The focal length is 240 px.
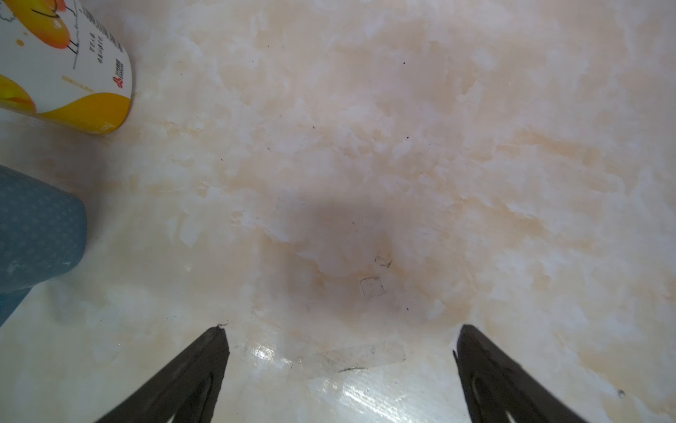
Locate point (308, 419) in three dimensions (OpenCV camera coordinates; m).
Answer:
(-0.017, 0.108, 0.137)

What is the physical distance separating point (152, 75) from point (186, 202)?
3.52 inches

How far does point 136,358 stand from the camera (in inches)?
5.70

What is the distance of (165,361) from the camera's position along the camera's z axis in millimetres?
144

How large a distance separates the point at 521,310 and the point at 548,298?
0.054 ft

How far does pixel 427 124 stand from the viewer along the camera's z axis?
154mm

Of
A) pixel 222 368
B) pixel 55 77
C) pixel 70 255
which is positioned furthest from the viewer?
pixel 70 255

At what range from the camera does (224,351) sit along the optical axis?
9.8 centimetres

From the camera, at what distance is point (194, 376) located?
0.078 m

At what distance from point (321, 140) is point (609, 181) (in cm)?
17.5

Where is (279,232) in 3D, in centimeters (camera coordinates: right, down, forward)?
(-3.6, 1.2, 15.0)

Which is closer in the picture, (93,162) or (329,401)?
(329,401)

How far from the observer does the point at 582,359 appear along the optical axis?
13.5 cm

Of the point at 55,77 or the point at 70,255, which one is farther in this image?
the point at 70,255

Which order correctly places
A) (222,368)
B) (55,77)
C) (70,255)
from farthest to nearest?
(70,255) > (55,77) > (222,368)

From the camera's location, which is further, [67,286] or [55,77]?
[67,286]

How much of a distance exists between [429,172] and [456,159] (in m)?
0.018

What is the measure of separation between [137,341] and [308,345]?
103 mm

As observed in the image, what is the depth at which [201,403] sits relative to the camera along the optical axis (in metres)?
0.083

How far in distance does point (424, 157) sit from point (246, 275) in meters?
0.129

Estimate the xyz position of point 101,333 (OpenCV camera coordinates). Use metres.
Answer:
(-0.143, 0.069, 0.147)

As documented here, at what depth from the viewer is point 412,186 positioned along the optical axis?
15.0 centimetres

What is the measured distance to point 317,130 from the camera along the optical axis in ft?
0.513
